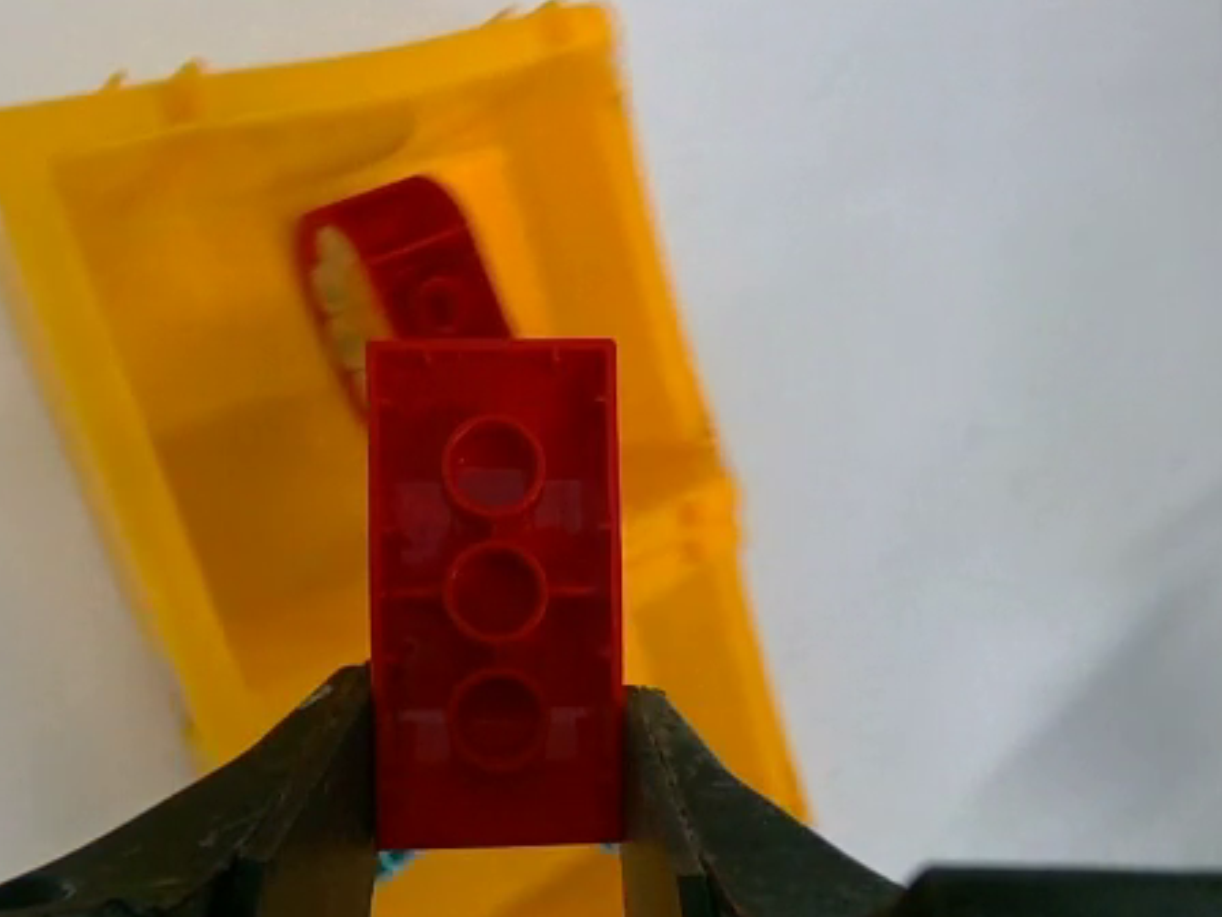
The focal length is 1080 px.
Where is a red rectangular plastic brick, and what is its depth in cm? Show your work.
Position in the image: (495, 590)
Opposite edges: (493, 338), (499, 843)
Span in pixels = √((499 - 493)² + (843 - 338)²) = 505 px
Real span ≈ 6.3 cm
Depth = focal length · real span / span in pixels = 1080 · 6.3 / 505 = 13.5 cm
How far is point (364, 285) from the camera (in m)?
0.252
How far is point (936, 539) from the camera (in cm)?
44.5
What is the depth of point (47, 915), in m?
0.066
